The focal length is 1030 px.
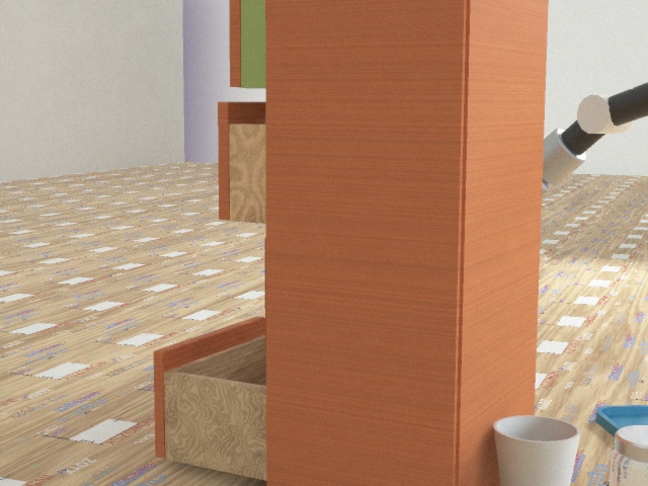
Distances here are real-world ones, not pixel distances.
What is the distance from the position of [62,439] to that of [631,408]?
2.289 feet

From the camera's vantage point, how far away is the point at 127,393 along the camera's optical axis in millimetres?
1385

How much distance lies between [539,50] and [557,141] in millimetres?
545

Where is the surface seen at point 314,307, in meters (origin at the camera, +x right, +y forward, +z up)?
(-0.009, 0.967, -0.061)

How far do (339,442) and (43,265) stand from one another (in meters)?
1.626

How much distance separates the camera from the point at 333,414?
0.971 metres

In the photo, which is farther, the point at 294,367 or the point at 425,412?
the point at 294,367

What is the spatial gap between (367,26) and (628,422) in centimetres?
63.7

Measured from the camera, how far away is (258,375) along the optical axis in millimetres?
1241

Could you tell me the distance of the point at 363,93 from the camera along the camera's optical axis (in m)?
0.916

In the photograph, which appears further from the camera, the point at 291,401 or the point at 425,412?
the point at 291,401

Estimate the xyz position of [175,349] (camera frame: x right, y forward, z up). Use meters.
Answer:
(-0.159, 1.102, -0.115)

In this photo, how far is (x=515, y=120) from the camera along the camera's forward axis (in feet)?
3.260

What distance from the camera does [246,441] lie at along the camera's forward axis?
3.431 ft

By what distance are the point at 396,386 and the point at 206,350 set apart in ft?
0.965

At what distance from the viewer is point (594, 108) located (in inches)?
60.24

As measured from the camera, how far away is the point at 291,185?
3.162 feet

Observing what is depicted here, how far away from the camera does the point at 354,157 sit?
0.928 m

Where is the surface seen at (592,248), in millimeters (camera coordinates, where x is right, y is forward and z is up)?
(727, 2779, -15)

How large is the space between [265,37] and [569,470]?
19.48 inches
